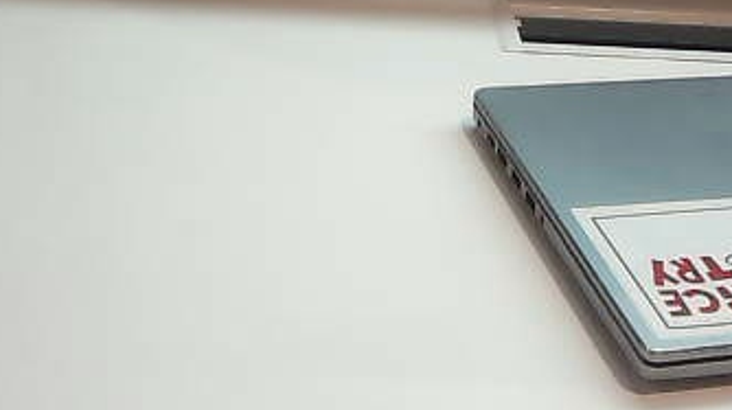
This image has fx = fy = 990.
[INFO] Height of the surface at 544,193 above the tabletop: 2 cm
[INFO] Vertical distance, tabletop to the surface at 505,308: 0 cm
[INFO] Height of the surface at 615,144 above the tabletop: 2 cm
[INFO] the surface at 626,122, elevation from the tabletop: 2 cm
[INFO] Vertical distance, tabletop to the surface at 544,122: 2 cm
